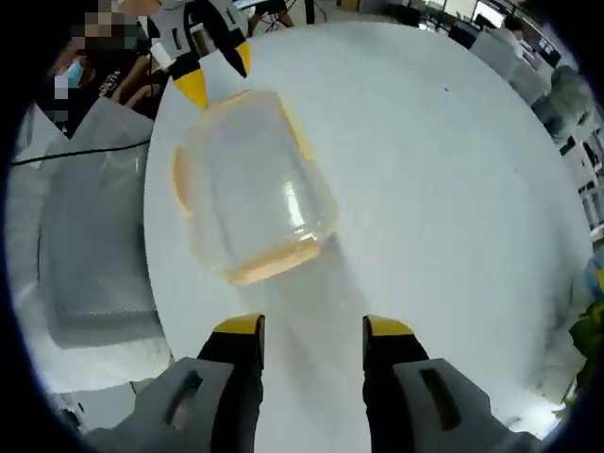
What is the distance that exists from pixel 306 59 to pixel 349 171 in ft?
0.98

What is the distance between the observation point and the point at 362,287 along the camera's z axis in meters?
0.18

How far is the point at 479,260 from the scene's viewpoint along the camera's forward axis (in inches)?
6.98

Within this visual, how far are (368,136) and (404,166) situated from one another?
0.199ft

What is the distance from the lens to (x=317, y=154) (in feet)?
0.75

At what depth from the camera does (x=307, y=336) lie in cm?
17.5

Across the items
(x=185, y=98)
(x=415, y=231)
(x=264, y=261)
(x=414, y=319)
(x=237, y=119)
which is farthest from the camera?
(x=185, y=98)

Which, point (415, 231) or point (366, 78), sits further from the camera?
point (366, 78)

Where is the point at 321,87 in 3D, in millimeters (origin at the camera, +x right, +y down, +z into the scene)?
(19, -233, 267)

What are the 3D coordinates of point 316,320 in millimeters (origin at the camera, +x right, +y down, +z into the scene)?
(7, 87, 178)

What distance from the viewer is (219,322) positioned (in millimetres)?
182

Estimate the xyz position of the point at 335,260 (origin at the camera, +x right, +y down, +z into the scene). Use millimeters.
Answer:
(25, 31, 193)

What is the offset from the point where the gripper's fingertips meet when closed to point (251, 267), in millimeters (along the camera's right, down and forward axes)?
(-49, -31, -3)

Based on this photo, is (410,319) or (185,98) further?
(185,98)

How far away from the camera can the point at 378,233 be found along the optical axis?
19.7 centimetres

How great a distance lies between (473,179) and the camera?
206mm

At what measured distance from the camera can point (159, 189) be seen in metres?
0.24

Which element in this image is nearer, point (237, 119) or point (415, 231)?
point (415, 231)

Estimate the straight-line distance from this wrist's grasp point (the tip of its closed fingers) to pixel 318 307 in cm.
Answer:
5.7

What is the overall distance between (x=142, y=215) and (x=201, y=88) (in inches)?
9.25

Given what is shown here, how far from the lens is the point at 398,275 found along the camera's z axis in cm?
18.4

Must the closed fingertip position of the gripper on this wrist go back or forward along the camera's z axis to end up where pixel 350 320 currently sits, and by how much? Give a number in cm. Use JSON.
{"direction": "forward", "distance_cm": 4.8}

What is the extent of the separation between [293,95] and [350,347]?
346 millimetres

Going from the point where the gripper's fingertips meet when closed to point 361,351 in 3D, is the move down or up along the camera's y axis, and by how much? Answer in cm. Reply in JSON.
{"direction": "down", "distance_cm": 6.5}

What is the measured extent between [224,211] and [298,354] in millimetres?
175

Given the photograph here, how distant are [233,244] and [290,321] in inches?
3.92

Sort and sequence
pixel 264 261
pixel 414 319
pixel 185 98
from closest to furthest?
1. pixel 264 261
2. pixel 414 319
3. pixel 185 98
